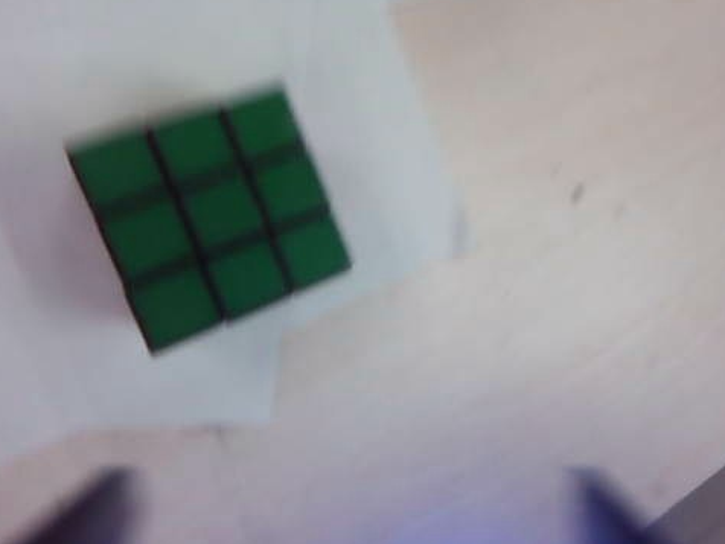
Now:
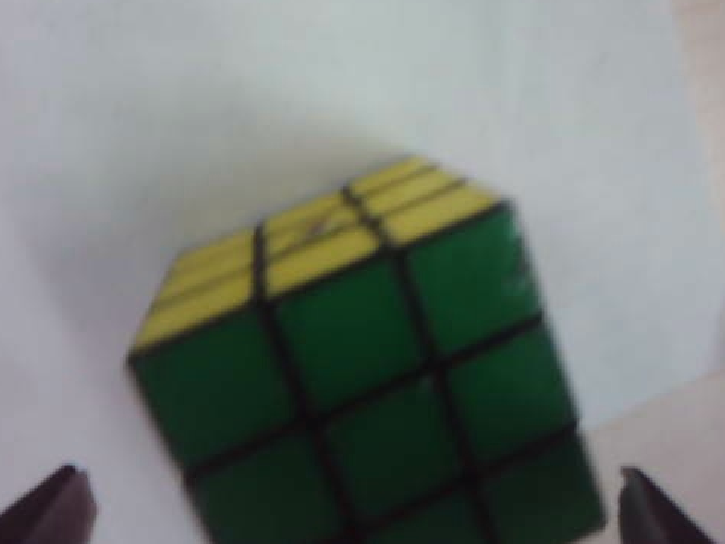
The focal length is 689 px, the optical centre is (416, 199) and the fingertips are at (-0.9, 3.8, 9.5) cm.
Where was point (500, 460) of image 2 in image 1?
[286, 223]
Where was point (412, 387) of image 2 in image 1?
[232, 178]
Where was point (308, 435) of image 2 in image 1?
[173, 200]
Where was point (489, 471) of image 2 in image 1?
[280, 229]
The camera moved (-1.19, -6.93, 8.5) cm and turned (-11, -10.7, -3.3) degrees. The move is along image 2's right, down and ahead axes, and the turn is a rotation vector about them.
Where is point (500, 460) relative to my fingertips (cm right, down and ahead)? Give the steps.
In image 1: (286, 223)
Lens distortion: small
Corrected for the turn = (286, 223) rotated by (11, 10.7, 3.3) degrees = (418, 86)
Parallax in y = 86 − 460 = -374 px
Pixels from centre = 86 − 199 = -113 px
Depth = (focal length × move down − pixels from centre × move ahead) / parallax = (689 × (-6.93) − (-113) × 8.5) / (-374) = (-4774.77 − (-960.5)) / (-374) = -3814.27 / (-374) = 10.2 cm
Right of the camera = (x − centre x) × depth / focal length = (500 − 416) × 10.2 / 689 = 1.2 cm
Down from the camera = (y − centre y) × depth / focal length = (460 − 199) × 10.2 / 689 = 3.9 cm
Offset = (right, down, depth) − fingertips = (1.2, 3.9, 10.2) − (-0.9, 3.8, 9.5) = (2.1, 0.1, 0.7) cm
Is that point where the fingertips would close? maybe
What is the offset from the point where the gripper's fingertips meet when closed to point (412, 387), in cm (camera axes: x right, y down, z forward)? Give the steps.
In image 1: (232, 178)
Lens distortion: small
Corrected for the turn = (232, 178) rotated by (11, 10.7, 3.3) degrees = (367, 39)
Parallax in y = 39 − 387 = -348 px
Pixels from centre = 39 − 199 = -160 px
Depth = (focal length × move down − pixels from centre × move ahead) / parallax = (689 × (-6.93) − (-160) × 8.5) / (-348) = (-4774.77 − (-1360)) / (-348) = -3414.77 / (-348) = 9.8 cm
Right of the camera = (x − centre x) × depth / focal length = (412 − 416) × 9.8 / 689 = -0.1 cm
Down from the camera = (y − centre y) × depth / focal length = (387 − 199) × 9.8 / 689 = 2.7 cm
Offset = (right, down, depth) − fingertips = (-0.1, 2.7, 9.8) − (-0.9, 3.8, 9.5) = (0.8, -1.1, 0.3) cm
Is that point where the fingertips would close? maybe
